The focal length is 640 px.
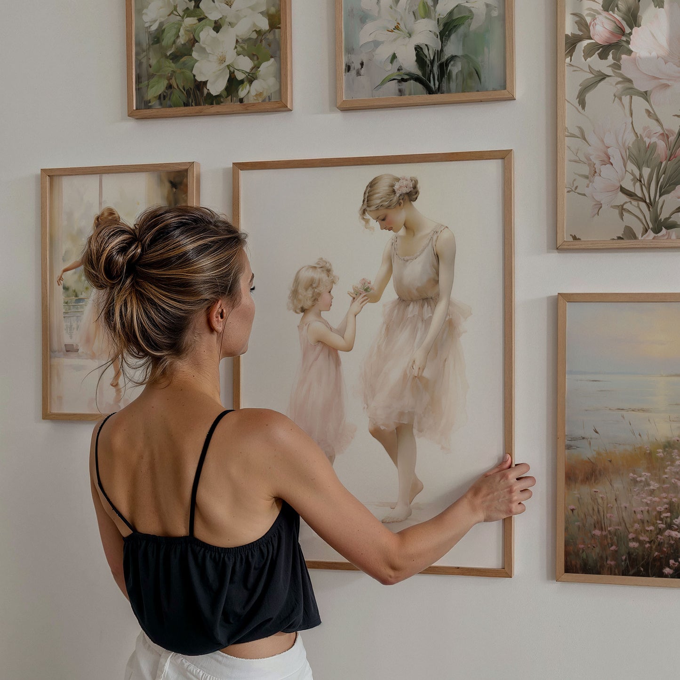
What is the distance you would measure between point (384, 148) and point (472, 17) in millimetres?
277

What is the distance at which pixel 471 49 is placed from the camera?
1.16 meters

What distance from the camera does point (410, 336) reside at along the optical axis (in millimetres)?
1203

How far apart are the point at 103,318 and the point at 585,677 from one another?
106cm

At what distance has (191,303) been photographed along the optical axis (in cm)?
88

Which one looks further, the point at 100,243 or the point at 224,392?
the point at 224,392

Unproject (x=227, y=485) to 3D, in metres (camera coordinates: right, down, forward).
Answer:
(-0.15, 0.20, 0.87)

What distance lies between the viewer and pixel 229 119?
126cm

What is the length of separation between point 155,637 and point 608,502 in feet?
2.64

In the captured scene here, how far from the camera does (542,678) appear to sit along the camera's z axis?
1.19 m

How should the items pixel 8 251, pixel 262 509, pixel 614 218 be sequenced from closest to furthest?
pixel 262 509 < pixel 614 218 < pixel 8 251

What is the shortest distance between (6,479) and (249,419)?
0.78 m

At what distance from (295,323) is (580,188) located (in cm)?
58

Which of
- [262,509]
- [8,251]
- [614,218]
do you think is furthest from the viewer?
[8,251]

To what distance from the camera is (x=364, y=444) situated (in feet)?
4.02

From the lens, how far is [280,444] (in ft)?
2.85

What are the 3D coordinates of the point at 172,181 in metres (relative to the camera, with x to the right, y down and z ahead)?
(-0.33, -0.32, 1.27)

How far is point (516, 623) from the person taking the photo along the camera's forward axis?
120 centimetres

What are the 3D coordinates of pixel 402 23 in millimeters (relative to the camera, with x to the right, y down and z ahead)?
(115, -588, 1185)

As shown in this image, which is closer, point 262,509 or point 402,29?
point 262,509

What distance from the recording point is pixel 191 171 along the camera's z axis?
49.3 inches

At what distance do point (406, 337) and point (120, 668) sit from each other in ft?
2.99
